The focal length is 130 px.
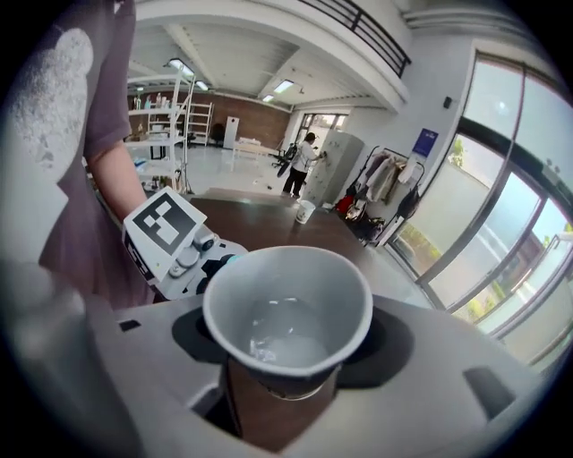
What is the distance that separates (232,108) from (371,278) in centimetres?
780.5

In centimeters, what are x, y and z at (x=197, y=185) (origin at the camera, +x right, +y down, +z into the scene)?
(-209.4, -85.5, 269.5)

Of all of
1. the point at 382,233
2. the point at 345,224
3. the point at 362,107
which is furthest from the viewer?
the point at 362,107

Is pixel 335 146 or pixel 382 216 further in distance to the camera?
pixel 335 146

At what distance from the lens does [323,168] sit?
307.1 centimetres

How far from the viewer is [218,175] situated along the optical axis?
10.974 feet

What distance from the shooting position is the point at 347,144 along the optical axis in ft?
7.843

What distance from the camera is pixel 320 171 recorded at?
3153 mm

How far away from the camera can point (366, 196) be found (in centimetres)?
208.7

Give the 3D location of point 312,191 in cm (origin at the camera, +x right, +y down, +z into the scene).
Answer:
(61.6, -81.3, 345.4)

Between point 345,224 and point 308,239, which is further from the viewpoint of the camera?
point 345,224

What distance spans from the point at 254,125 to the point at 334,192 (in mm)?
5655

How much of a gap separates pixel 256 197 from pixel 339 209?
5.889ft

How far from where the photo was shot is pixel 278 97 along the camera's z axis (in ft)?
15.752

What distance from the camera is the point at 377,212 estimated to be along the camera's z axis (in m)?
2.189

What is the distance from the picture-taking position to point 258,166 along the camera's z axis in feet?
15.870

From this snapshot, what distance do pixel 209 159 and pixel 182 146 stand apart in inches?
88.27
